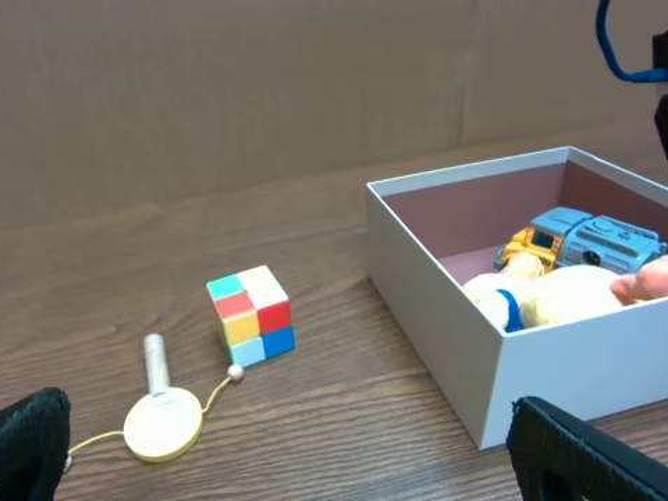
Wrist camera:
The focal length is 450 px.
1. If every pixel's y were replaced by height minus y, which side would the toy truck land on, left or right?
Right.
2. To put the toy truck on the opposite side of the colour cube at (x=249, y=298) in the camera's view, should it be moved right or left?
Left.
